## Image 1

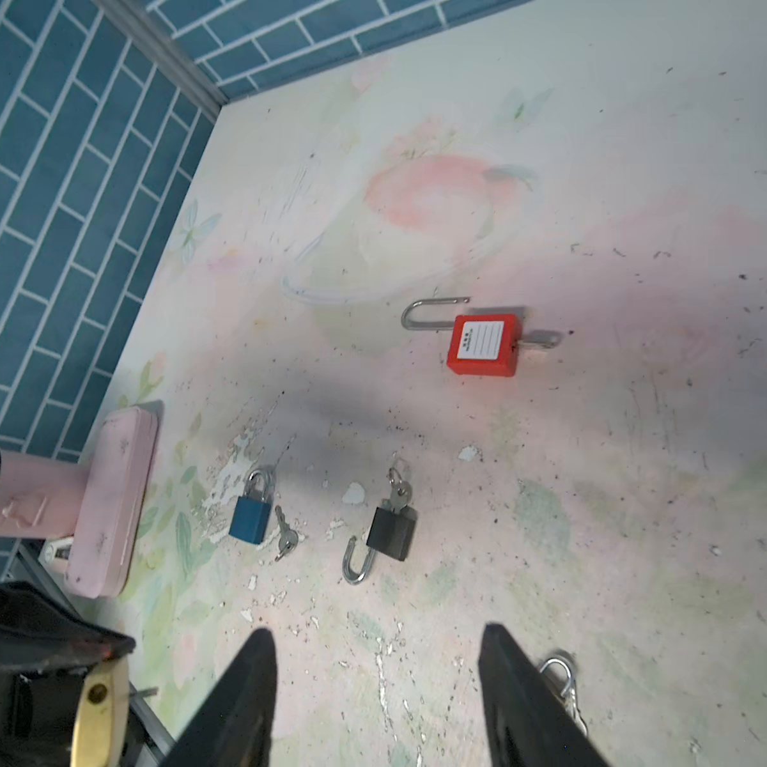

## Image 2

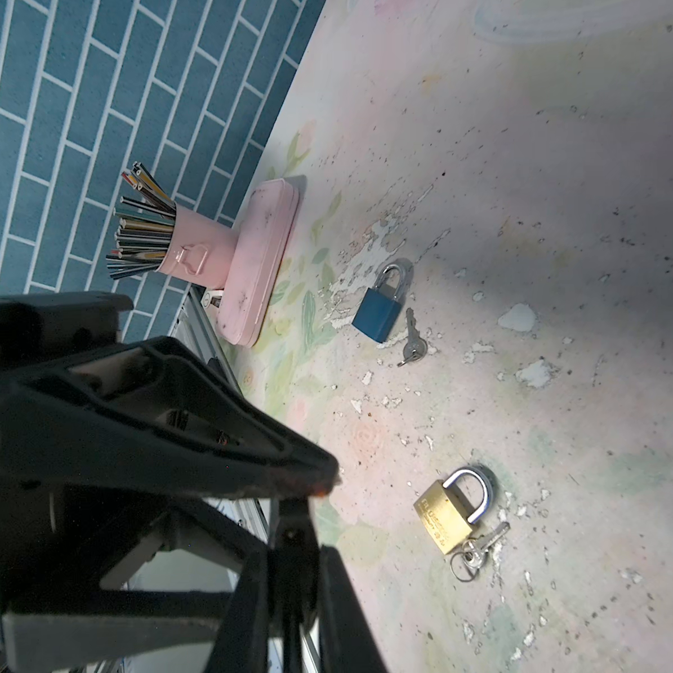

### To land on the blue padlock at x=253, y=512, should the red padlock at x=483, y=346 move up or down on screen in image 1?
down

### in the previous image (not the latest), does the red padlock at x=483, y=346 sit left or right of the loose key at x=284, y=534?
right

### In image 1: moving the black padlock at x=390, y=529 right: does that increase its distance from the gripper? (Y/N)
Y

